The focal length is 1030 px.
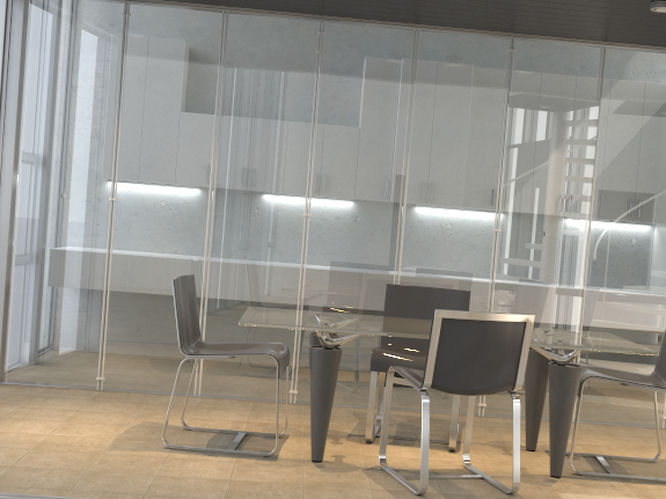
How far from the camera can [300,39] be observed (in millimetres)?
7105

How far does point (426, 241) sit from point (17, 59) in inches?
120

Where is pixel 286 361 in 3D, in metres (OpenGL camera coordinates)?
(-0.27, -0.65, -5.96)

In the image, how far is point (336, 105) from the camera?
23.4 ft

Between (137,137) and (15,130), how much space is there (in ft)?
2.68

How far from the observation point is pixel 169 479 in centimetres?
497

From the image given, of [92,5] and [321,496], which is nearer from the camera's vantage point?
[321,496]

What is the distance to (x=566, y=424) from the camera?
5.53m

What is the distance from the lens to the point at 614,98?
7205 mm

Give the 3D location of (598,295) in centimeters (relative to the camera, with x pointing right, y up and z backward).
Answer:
(189, -33, -725)

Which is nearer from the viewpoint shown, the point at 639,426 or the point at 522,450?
the point at 522,450

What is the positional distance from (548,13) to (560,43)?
0.85 meters

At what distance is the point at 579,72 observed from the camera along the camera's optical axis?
7.19 m

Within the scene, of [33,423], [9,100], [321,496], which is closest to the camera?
[321,496]

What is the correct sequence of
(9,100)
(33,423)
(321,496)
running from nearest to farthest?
(321,496) → (33,423) → (9,100)

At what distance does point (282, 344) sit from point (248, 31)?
92.4 inches

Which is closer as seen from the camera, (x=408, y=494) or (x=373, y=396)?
(x=408, y=494)

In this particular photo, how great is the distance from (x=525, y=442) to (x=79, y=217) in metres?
3.35

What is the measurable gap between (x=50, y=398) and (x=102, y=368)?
1.59ft

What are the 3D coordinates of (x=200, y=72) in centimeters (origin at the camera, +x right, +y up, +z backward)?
(-91, 122, -713)

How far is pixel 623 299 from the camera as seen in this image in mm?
7236

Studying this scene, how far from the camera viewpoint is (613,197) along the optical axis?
7.23 metres

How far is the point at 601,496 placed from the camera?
524 cm
